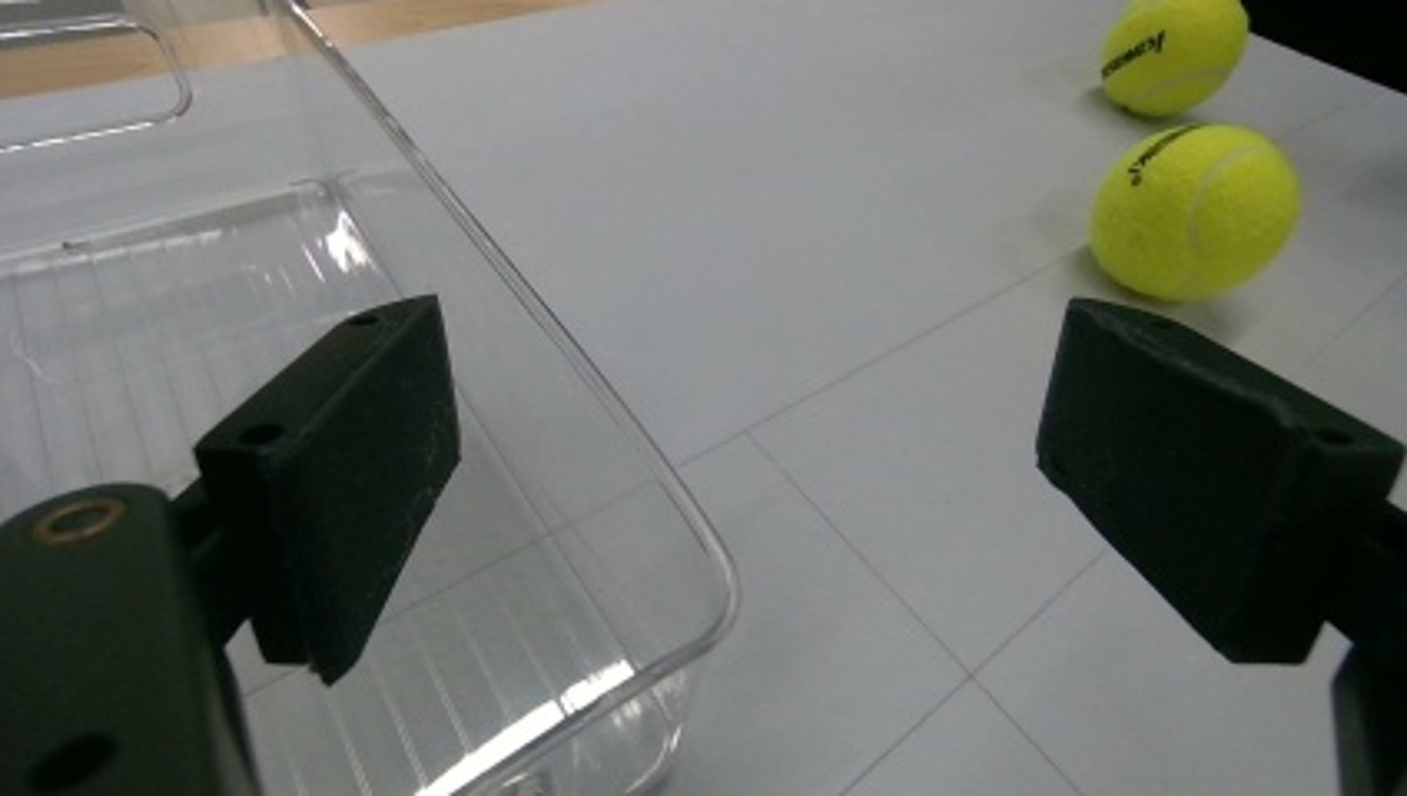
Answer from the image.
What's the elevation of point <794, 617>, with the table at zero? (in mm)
about 0 millimeters
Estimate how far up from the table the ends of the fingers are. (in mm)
about 94 millimeters
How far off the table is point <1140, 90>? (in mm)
about 19 millimeters
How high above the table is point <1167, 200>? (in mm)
about 45 millimeters
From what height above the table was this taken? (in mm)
about 171 millimeters
